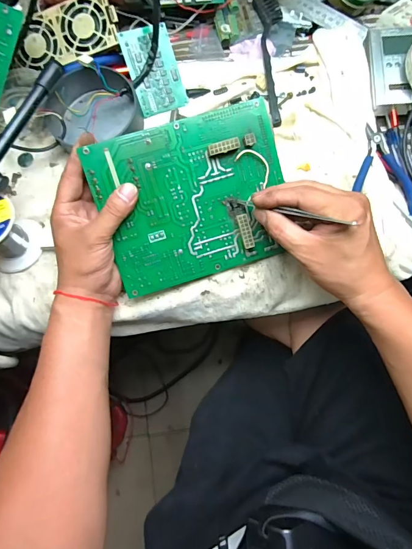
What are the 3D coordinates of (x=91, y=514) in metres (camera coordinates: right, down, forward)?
(-0.092, 0.192, 0.289)

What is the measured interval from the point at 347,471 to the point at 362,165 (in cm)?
34.6

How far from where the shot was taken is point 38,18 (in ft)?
1.331

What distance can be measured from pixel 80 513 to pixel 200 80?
1.558ft

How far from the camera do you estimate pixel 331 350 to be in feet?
1.423

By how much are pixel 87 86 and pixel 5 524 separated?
44.9 cm

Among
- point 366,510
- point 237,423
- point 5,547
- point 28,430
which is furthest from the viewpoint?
point 237,423

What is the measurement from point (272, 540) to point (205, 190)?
13.28 inches

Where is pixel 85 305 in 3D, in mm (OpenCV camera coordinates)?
(-117, 30, 344)

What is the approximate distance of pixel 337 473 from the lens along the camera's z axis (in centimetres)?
40.5

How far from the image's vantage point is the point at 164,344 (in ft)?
3.426

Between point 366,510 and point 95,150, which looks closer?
point 95,150

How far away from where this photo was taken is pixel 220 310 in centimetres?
40.3

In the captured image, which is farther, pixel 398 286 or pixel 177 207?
pixel 177 207

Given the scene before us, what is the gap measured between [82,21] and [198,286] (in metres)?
0.342

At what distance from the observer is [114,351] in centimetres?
104.1

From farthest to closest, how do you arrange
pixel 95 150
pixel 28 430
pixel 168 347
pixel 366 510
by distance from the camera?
pixel 168 347
pixel 366 510
pixel 95 150
pixel 28 430

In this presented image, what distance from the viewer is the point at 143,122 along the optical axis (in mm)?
425

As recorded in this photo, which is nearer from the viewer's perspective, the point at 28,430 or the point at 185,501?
the point at 28,430

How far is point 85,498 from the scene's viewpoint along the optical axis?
288 millimetres

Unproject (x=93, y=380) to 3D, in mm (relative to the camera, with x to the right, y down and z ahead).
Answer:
(-105, 99, 333)

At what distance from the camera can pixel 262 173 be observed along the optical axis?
356 mm

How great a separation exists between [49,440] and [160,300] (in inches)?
6.38
